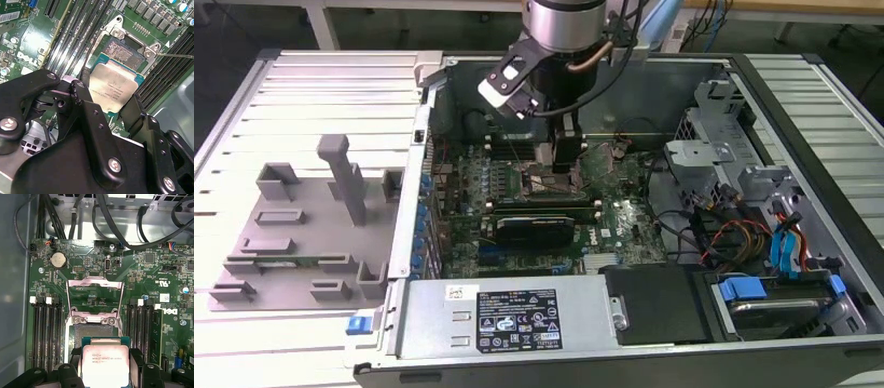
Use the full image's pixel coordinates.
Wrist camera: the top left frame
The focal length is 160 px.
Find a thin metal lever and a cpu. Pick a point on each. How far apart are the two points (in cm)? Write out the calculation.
Thin metal lever: pixel (183, 56), depth: about 19.6 cm
Cpu: pixel (115, 86), depth: about 14.0 cm
Difference across the image: about 10.0 cm
Depth difference = 19.6 - 14.0 = 5.6 cm
Total distance = sqrt(difference across the image^2 + depth difference^2) = sqrt(10.0^2 + 5.6^2) = 11.5 cm
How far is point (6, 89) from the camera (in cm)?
7.5
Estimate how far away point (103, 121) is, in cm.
8.3
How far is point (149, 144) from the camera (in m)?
0.09
